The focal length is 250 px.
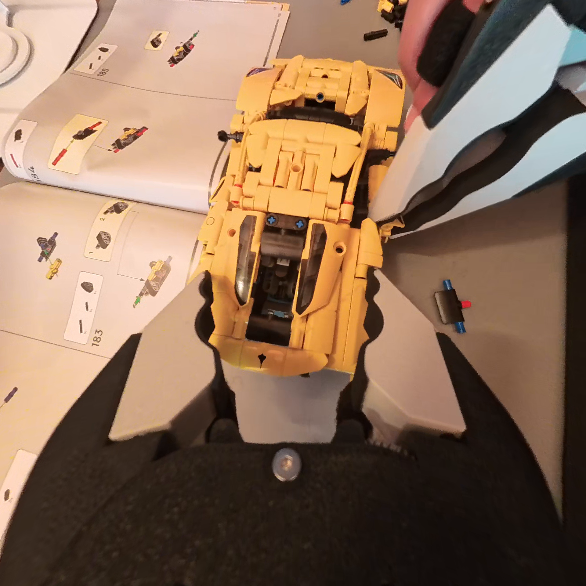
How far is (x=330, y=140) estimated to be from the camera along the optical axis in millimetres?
143

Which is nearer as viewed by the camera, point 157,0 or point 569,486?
point 569,486

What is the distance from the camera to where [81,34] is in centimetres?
26.8

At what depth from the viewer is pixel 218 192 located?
157mm

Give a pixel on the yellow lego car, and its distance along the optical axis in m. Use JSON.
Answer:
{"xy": [304, 203], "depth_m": 0.139}

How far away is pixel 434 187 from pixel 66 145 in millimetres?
296

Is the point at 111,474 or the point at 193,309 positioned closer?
the point at 111,474

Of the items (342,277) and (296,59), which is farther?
(296,59)

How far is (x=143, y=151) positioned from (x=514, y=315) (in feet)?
1.051

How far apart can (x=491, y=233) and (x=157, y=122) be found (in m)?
0.302

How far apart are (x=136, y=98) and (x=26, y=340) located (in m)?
0.235

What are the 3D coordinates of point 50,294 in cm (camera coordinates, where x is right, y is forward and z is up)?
(-19.0, 19.3, -0.2)

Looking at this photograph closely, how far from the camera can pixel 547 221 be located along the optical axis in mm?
195

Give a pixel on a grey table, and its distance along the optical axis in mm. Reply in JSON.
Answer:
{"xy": [494, 276], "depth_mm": 188}

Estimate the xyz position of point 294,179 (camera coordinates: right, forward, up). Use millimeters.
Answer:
(1, 141, 65)

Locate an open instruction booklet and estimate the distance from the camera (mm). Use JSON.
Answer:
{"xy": [95, 196], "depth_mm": 208}

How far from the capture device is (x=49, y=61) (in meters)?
0.262

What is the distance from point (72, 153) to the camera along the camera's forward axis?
205 millimetres

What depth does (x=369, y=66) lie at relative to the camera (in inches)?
6.97

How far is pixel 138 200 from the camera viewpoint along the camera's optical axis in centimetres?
20.6
